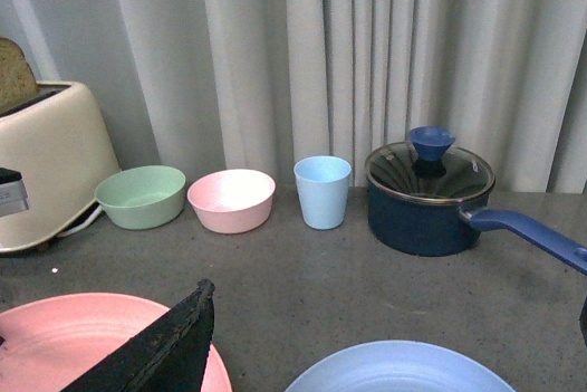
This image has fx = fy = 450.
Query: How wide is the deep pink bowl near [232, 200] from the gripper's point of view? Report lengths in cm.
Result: 11.2 centimeters.
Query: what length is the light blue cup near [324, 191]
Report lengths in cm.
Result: 10.6 centimeters.
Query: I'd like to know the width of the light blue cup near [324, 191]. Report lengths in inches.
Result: 2.6 inches.
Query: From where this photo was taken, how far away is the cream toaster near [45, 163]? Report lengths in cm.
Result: 54.5 centimeters.
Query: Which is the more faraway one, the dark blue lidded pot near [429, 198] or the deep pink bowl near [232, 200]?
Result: The deep pink bowl.
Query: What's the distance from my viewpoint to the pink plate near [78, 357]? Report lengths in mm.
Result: 396 millimeters.
